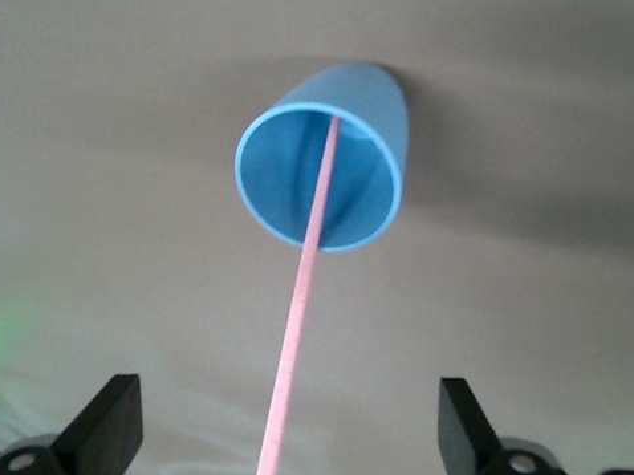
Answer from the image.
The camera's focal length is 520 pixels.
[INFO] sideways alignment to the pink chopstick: Left 1 cm.
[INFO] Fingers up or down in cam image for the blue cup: Up.
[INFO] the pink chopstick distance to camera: 22 cm.
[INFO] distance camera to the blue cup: 28 cm.
